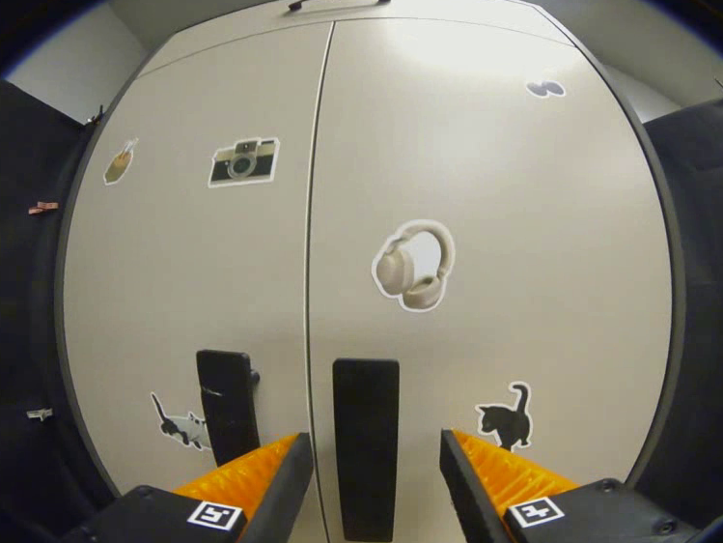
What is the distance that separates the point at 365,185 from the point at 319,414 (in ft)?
0.535

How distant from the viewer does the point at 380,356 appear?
0.561 ft

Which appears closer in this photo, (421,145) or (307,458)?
(307,458)

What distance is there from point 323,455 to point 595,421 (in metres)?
0.191

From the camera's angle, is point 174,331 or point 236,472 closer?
point 236,472

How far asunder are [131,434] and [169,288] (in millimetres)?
160

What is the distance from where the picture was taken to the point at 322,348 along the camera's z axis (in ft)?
0.573

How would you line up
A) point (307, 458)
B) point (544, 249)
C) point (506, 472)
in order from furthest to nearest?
1. point (544, 249)
2. point (307, 458)
3. point (506, 472)

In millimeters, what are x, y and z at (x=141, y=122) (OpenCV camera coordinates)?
(-233, -186, 231)

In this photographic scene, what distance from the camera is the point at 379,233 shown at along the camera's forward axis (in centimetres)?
18.3

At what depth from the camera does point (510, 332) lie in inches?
6.60

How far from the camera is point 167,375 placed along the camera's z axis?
0.602 ft

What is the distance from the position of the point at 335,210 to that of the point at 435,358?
11.8cm

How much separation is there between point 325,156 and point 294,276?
94 mm

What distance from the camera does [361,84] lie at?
0.672 feet

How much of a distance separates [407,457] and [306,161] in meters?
0.228

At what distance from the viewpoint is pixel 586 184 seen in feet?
0.569

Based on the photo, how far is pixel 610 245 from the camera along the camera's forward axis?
0.166 meters

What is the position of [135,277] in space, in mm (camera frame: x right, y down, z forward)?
(-179, 1, 199)

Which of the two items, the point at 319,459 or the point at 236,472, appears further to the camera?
the point at 319,459

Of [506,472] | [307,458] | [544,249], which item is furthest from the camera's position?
[544,249]

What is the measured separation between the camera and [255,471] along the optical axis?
0.093 meters

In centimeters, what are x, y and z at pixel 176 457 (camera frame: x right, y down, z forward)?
(-15.3, 16.4, 17.4)
